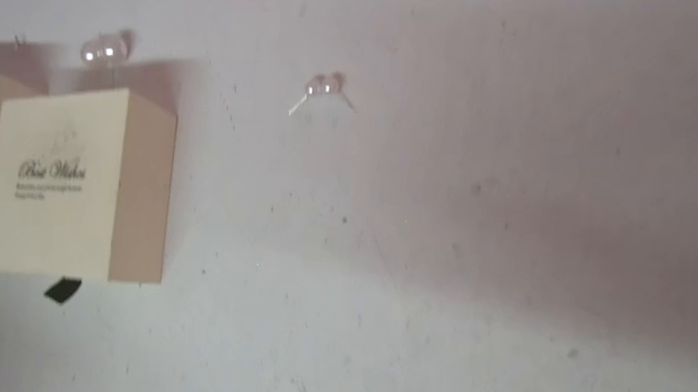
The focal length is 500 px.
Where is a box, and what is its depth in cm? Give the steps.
Pixel: (76, 208)
Edge pixels: (69, 276), (87, 93)
Size in pixels = √((87 − 69)² + (276 − 93)²) = 184 px
Physical size ≈ 7.7 cm
Depth = focal length × physical size ÷ size in pixels = 500 × 7.7 ÷ 184 = 20.9 cm
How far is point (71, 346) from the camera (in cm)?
25.7
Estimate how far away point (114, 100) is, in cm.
22.1
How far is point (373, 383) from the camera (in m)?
0.197
